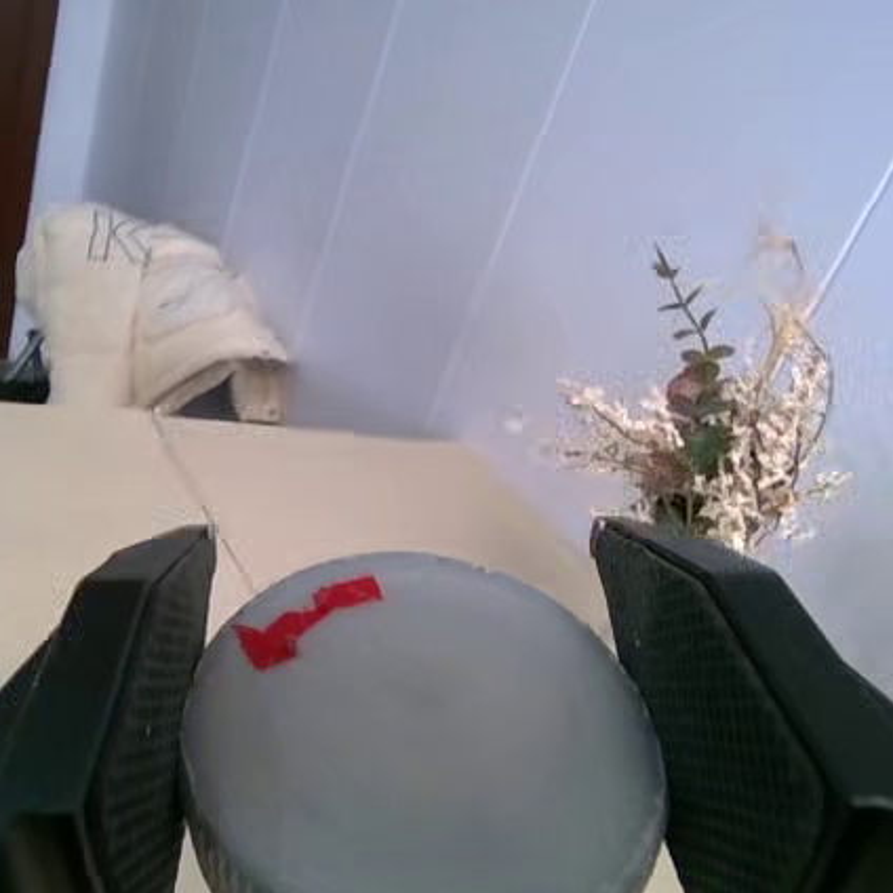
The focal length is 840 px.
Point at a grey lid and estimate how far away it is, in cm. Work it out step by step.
Pixel: (426, 788)
Endpoints: (188, 780), (662, 780)
Size in pixels = 662 − 188 = 474 px
Actual size ≈ 4.4 cm
Depth = focal length × actual size / size in pixels = 840 × 4.4 / 474 = 7.8 cm
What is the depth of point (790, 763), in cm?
6.1
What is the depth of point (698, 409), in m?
0.41
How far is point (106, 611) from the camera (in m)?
0.07
